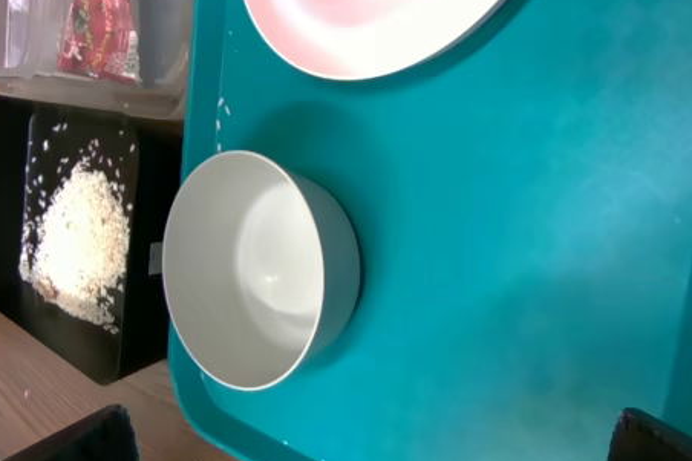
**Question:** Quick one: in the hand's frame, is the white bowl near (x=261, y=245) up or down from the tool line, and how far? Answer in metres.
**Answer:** The TCP, moving up or down in the gripper's frame to center on the white bowl near (x=261, y=245), needs to go 0.049 metres down.

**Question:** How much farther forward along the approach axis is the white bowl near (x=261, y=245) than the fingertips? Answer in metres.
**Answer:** The white bowl near (x=261, y=245) is 0.201 metres ahead.

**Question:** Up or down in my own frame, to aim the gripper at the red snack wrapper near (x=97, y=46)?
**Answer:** In the gripper frame, pointing straight at the red snack wrapper near (x=97, y=46) requires the gripper to move up.

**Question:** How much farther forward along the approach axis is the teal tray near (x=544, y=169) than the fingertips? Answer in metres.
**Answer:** The teal tray near (x=544, y=169) is 0.134 metres ahead.

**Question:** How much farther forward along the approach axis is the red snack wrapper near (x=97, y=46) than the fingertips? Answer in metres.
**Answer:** The red snack wrapper near (x=97, y=46) is 0.313 metres ahead.

